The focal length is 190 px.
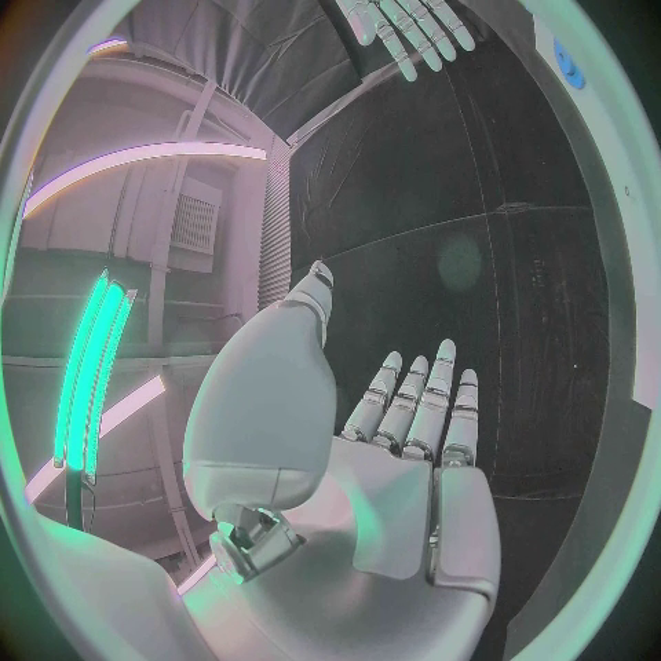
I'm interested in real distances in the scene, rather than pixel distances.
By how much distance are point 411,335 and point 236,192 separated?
2.147 meters

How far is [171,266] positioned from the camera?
1386 mm

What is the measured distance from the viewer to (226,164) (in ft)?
5.375

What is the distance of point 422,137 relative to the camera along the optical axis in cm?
58.5

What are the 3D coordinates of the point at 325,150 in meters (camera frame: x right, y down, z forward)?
(-0.054, -0.893, 0.958)

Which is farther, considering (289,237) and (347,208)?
(289,237)

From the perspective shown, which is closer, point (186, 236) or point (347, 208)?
point (347, 208)

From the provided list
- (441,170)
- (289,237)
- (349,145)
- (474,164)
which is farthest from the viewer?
(289,237)

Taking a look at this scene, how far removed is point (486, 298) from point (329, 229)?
0.775m

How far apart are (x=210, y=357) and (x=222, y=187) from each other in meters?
1.480

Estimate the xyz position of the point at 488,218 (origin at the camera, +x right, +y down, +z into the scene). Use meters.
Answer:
(0.514, -0.303, 0.460)

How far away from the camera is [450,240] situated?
0.558 m

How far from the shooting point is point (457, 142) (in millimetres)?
492

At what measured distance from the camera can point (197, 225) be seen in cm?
151.7

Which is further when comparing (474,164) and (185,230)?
(185,230)

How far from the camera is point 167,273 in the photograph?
53.61 inches

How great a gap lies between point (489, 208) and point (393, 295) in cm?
44.8

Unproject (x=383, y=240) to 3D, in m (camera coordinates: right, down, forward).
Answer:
(0.205, -0.305, 0.735)

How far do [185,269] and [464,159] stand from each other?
2.202m

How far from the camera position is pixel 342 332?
888 millimetres

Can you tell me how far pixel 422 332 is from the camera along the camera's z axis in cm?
63.6

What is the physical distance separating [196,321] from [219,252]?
61.1 centimetres

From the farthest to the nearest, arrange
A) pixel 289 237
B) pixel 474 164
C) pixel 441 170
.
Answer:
1. pixel 289 237
2. pixel 441 170
3. pixel 474 164
